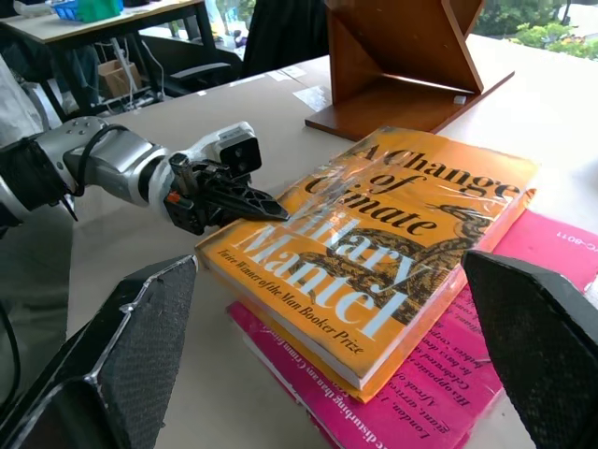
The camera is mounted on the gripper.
**Question:** Farther one, the surface at <506, 345> or the surface at <416, 398>?
[A] the surface at <506, 345>
[B] the surface at <416, 398>
**Answer:** B

**Question:** depth of the surface at <378, 150>
[A] 77 mm
[B] 38 mm
[C] 320 mm
[D] 157 mm
**Answer:** C

**Question:** The surface at <452, 220> — depth?
[A] 352 mm
[B] 235 mm
**Answer:** B

**Question:** quick check: the surface at <362, 434> or the surface at <466, 265> closer to cam?
[A] the surface at <362, 434>
[B] the surface at <466, 265>
**Answer:** B

